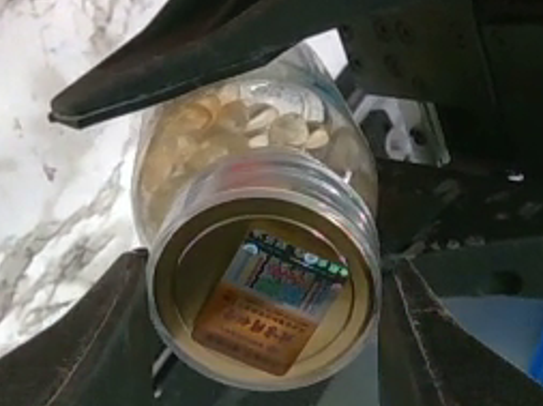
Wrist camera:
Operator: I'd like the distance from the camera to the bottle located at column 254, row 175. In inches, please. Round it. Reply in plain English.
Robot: The bottle located at column 254, row 175 sits about 5 inches away.
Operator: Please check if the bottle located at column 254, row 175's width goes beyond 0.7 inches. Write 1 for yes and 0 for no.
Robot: 1
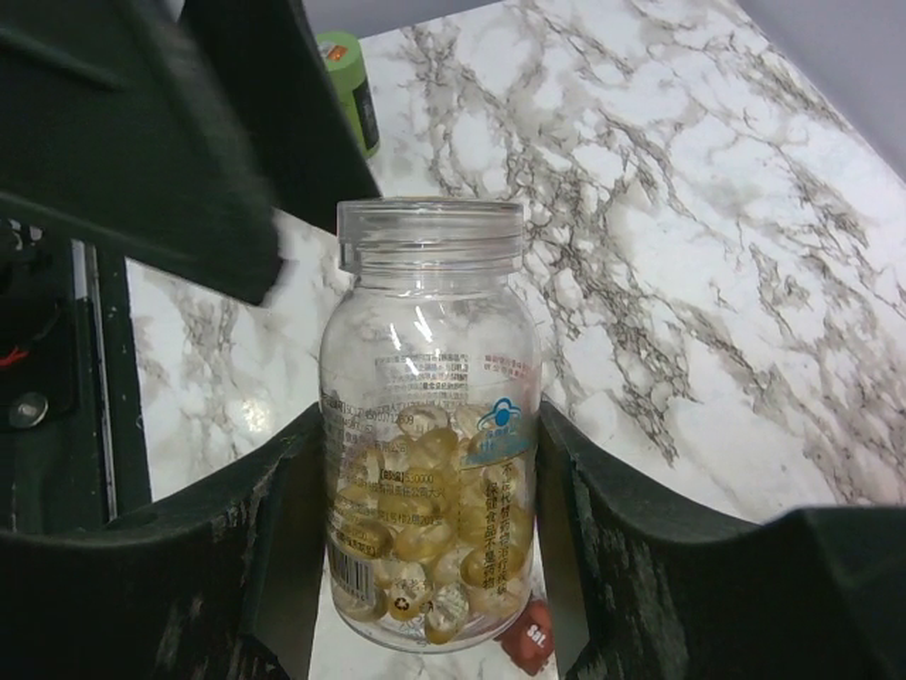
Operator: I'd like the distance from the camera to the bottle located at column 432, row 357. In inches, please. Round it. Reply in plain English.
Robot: The bottle located at column 432, row 357 sits about 4 inches away.
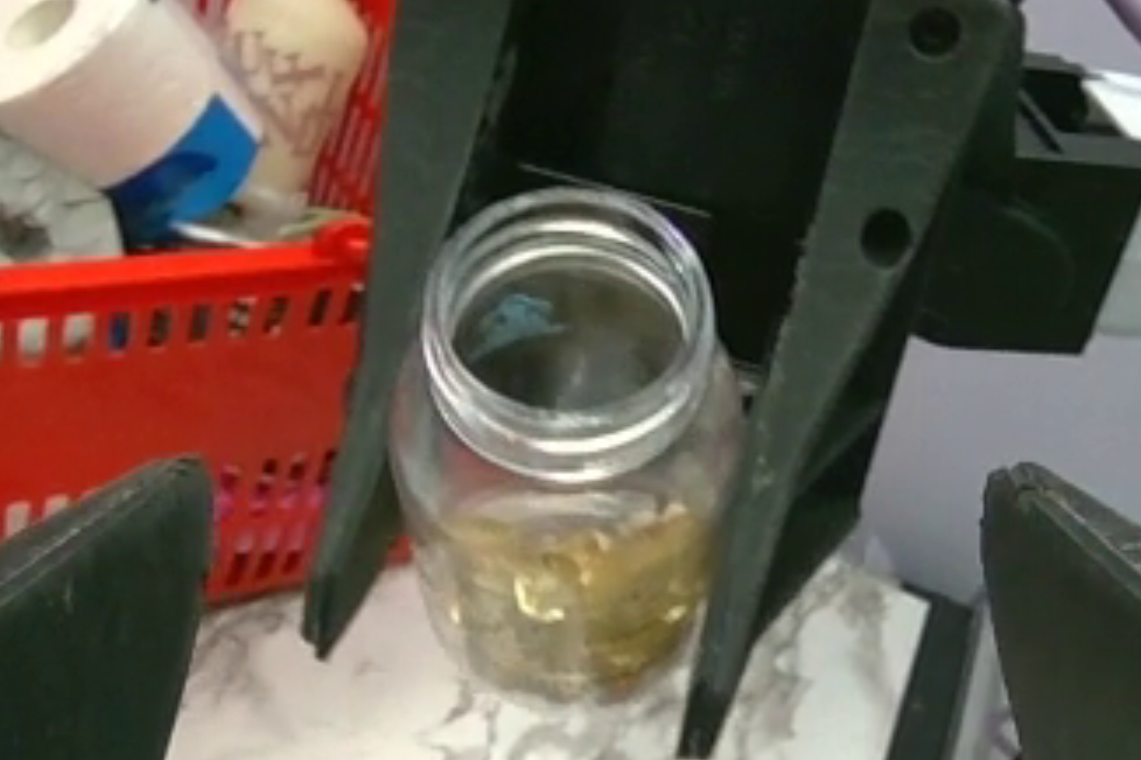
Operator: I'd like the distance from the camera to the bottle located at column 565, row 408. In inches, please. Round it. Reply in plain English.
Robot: The bottle located at column 565, row 408 sits about 7 inches away.
